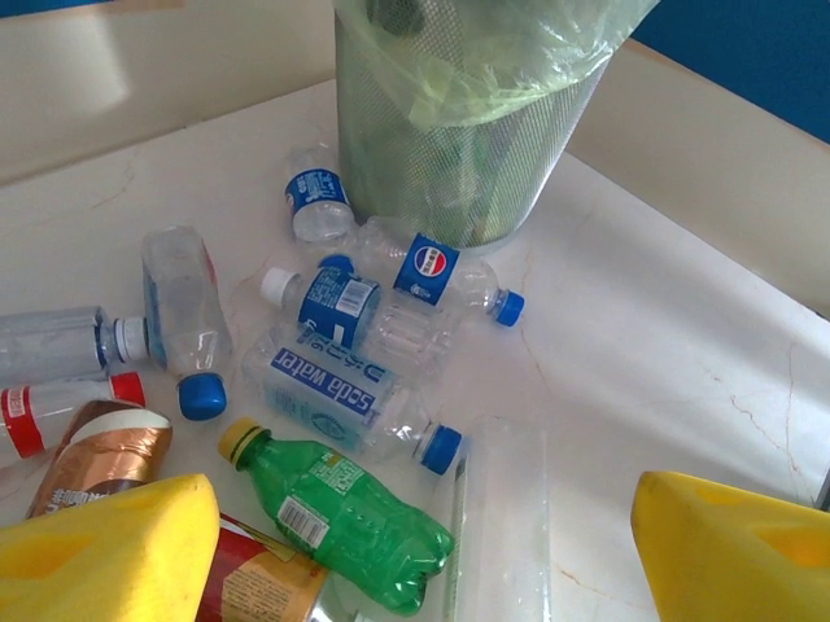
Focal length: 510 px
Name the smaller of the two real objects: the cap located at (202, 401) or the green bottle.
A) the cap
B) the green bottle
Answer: A
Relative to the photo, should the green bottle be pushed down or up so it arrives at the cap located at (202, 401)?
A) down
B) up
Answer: B
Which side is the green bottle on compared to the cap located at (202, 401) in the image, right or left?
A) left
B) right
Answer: B
